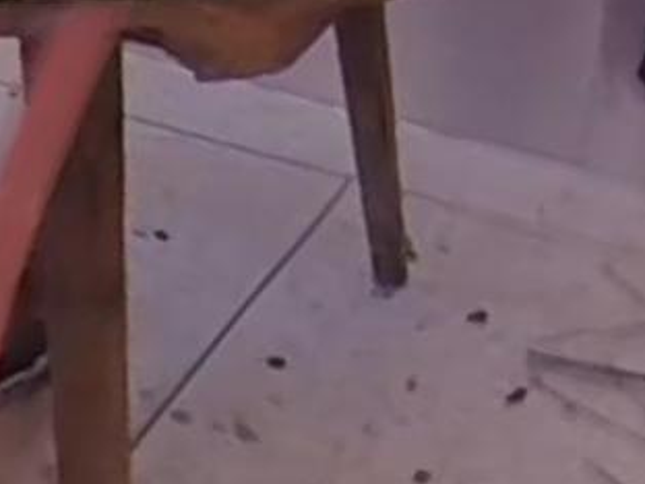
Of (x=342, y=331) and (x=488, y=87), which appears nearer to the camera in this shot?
(x=342, y=331)

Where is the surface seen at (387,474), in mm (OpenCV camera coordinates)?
(60, 209, 1239)

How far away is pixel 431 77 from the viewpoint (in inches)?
65.28

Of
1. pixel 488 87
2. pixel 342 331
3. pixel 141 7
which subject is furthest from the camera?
pixel 488 87

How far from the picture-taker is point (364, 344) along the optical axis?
1399 millimetres

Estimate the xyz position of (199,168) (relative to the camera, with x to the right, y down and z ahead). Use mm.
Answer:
(-146, -89, 1617)

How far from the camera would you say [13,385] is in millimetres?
909

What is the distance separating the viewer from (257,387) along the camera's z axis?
131.8 centimetres

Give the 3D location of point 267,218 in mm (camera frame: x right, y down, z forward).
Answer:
(-64, -30, 1608)

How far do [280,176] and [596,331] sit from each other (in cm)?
45.8

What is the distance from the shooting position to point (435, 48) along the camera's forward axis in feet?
5.235

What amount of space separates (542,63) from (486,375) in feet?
1.352

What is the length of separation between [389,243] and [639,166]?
1.460 feet

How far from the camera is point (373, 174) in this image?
139.0cm

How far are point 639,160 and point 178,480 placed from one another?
799 mm

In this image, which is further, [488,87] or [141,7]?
[488,87]

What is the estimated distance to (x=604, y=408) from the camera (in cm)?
132.4

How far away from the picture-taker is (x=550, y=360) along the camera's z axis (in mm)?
1371

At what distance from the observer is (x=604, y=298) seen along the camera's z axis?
4.888 feet

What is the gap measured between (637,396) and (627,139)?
0.466 metres

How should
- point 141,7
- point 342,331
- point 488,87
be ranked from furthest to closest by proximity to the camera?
point 488,87, point 342,331, point 141,7

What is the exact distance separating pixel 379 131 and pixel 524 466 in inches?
14.46
